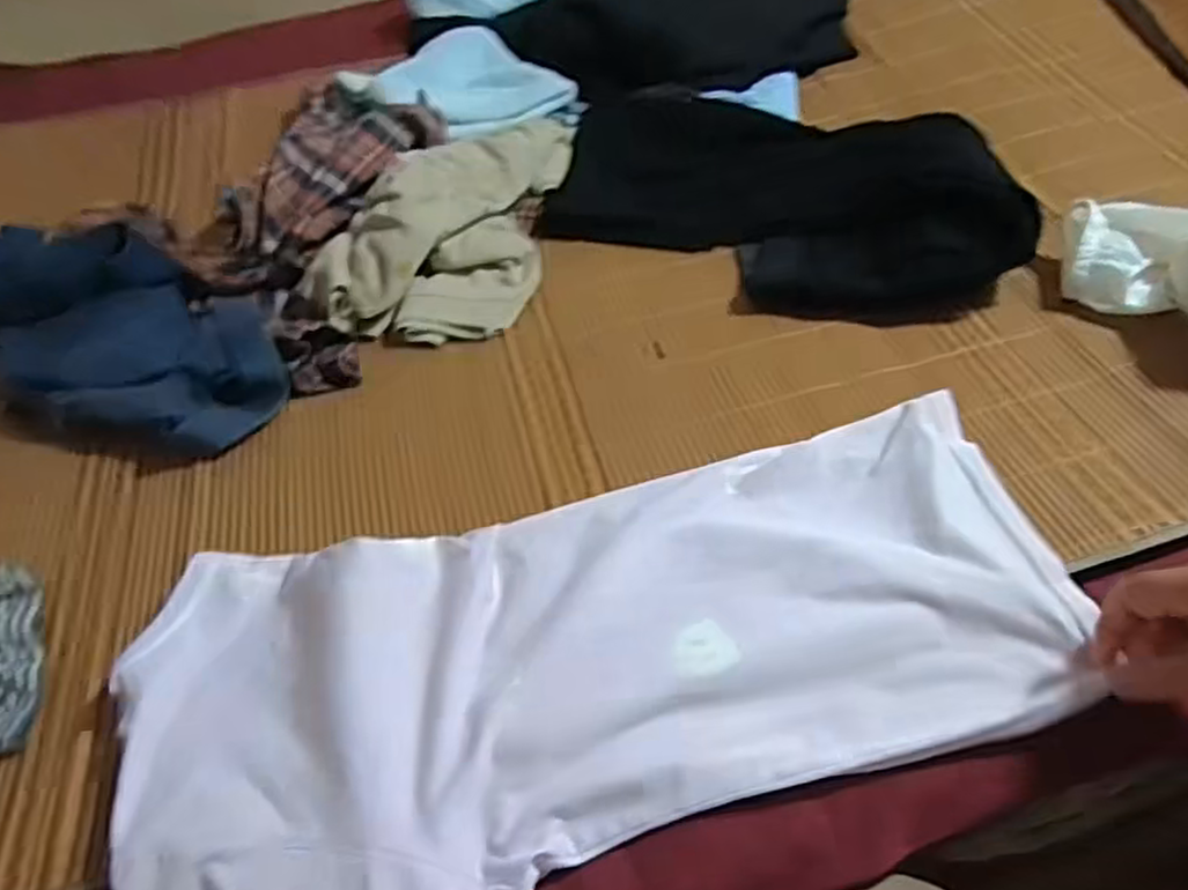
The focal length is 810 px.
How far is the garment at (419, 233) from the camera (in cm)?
77.0
